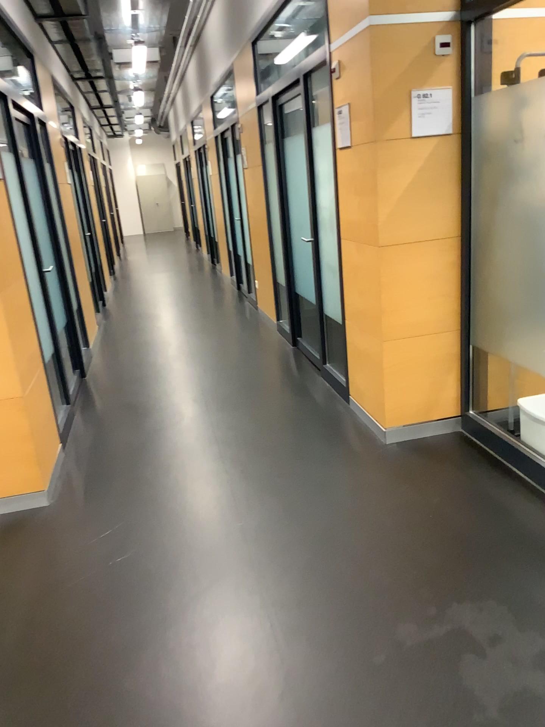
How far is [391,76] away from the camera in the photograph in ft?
9.25

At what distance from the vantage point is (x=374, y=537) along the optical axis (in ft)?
8.20

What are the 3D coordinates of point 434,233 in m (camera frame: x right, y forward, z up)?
(0.83, 3.06, 0.62)

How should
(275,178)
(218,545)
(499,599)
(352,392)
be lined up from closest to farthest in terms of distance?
(499,599) → (218,545) → (352,392) → (275,178)

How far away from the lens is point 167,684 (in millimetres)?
1842

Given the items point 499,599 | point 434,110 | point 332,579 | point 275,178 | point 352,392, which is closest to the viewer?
point 499,599

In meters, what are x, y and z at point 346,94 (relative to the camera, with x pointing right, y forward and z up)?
(0.35, 2.82, 1.23)

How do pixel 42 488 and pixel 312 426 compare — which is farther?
pixel 312 426

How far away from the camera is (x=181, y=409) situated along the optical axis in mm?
4070

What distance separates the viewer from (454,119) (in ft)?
9.54

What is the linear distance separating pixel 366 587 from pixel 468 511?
69cm

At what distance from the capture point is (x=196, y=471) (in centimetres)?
320

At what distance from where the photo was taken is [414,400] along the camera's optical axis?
331cm

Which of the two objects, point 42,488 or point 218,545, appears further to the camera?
point 42,488

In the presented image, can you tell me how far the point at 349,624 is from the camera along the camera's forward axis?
2020 mm

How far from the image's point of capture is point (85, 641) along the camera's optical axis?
2053 millimetres

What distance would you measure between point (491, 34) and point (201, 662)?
2.99 metres

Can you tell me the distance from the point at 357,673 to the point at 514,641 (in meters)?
0.51

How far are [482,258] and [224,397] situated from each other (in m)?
1.97

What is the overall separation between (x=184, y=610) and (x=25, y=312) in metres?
1.71

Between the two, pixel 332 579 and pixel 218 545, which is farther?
pixel 218 545

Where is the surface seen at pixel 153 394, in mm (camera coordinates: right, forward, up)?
(-861, 4391, -286)

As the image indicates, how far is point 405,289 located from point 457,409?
2.59 ft
